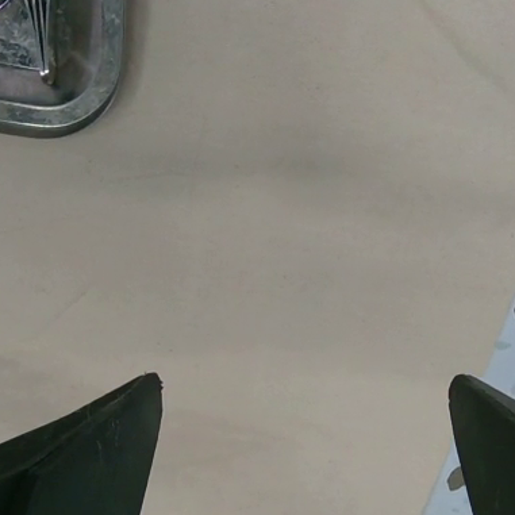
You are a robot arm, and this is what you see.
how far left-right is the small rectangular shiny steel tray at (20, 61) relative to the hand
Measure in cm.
Left by 10.4 cm
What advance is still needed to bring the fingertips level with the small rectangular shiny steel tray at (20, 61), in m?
0.114 m
